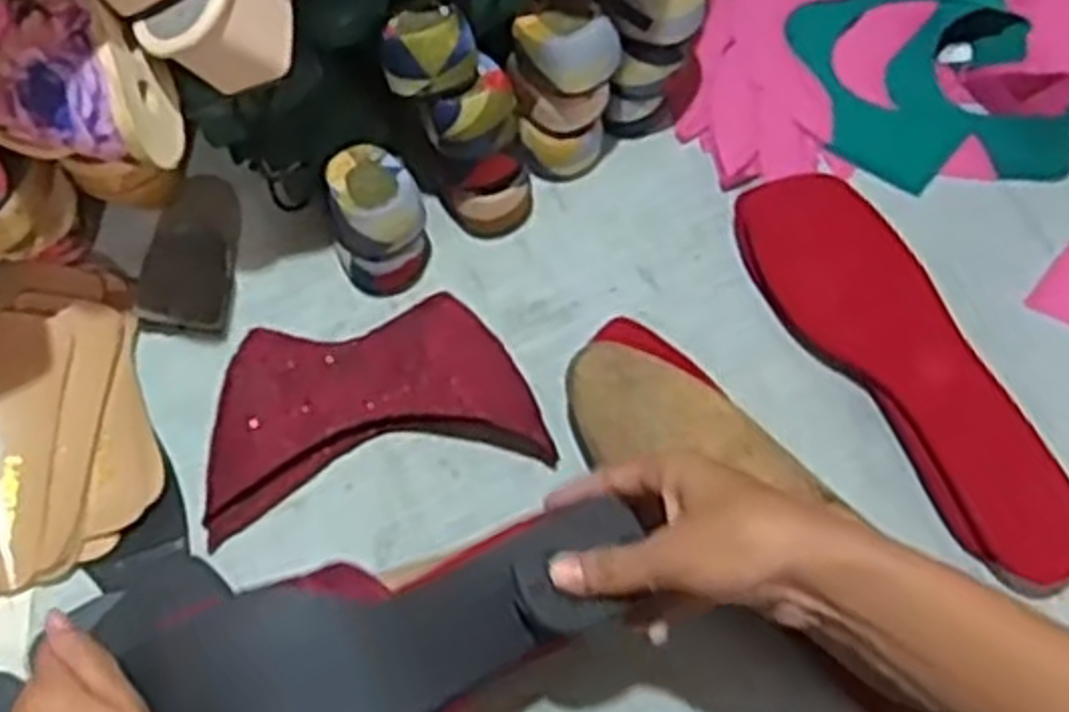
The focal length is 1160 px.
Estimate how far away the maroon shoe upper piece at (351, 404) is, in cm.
65.6
